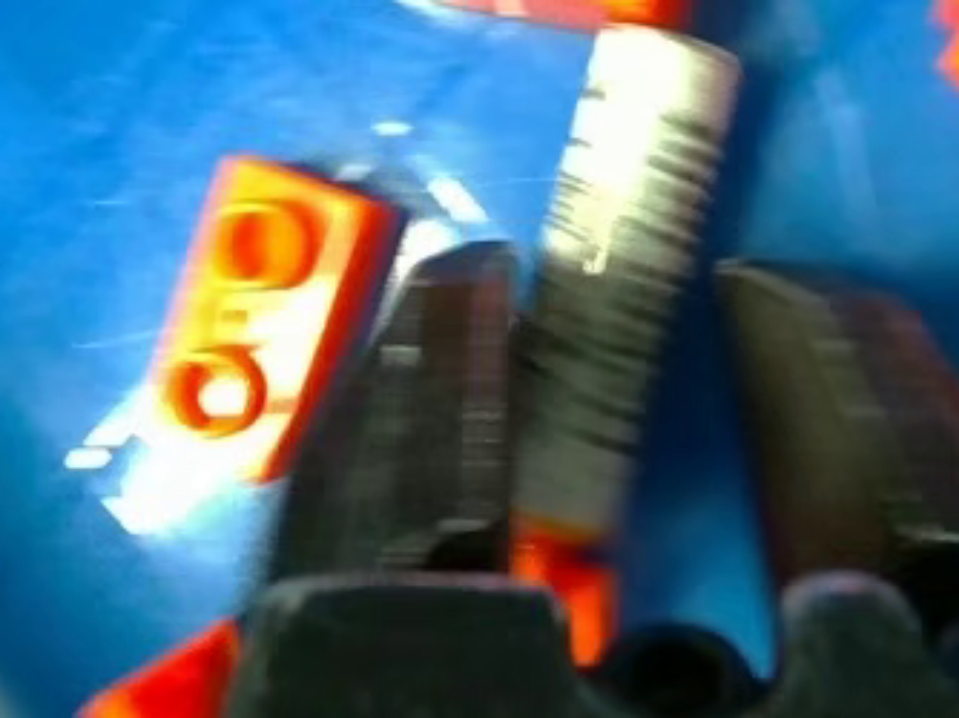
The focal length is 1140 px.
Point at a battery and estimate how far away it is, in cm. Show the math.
Position in the image: (653, 119)
Opposite edges: (544, 531), (673, 33)
Span in pixels = √((673 - 544)² + (531 - 33)²) = 514 px
True span ≈ 4.9 cm
Depth = focal length · true span / span in pixels = 1140 · 4.9 / 514 = 10.9 cm
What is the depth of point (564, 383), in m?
0.11
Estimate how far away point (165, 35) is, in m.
0.12
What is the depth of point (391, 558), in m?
0.07
